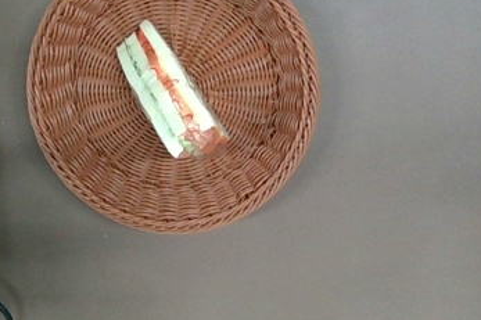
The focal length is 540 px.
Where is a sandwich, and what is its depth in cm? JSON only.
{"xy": [169, 90], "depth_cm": 49.3}
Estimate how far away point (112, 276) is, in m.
0.650
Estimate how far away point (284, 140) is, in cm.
56.5
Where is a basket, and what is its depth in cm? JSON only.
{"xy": [79, 144], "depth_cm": 58.1}
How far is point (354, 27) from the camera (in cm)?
57.6
